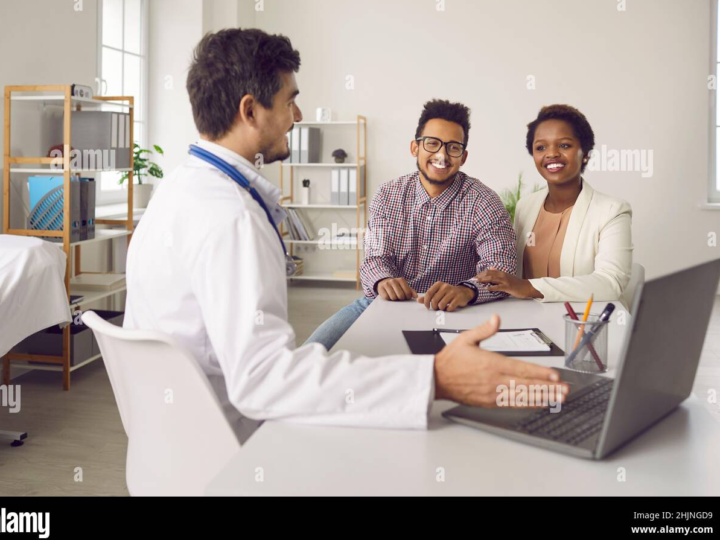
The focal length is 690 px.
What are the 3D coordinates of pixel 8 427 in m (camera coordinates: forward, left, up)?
(2.75, 1.40, -0.63)

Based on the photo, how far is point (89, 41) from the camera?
4.11m

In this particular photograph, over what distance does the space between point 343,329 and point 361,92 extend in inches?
174

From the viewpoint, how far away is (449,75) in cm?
600

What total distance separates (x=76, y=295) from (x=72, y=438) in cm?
104

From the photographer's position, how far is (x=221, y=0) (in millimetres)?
5758

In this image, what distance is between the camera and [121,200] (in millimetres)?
4913

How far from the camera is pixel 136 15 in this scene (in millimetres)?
5314

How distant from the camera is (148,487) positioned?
115cm

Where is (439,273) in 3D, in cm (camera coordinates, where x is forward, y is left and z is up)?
(235, -27, -1)

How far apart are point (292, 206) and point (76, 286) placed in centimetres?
264

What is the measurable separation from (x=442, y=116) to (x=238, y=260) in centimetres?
150

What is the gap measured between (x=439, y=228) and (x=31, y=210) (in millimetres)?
2078

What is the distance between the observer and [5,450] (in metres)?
2.53

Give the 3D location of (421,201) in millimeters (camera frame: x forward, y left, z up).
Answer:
(2356, -209, 234)

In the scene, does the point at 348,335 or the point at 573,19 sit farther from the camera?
the point at 573,19

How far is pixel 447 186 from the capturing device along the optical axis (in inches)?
92.5

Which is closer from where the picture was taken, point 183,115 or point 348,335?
point 348,335

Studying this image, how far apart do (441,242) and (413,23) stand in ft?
13.9

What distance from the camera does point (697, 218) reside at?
5.77m
